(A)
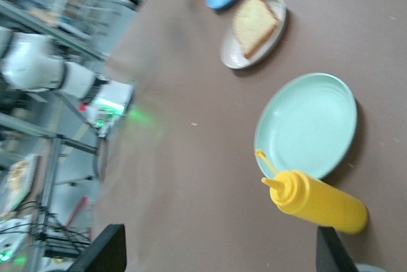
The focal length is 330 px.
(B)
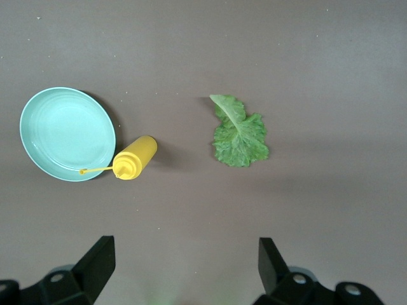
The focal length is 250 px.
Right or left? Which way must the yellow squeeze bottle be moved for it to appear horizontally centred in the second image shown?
right
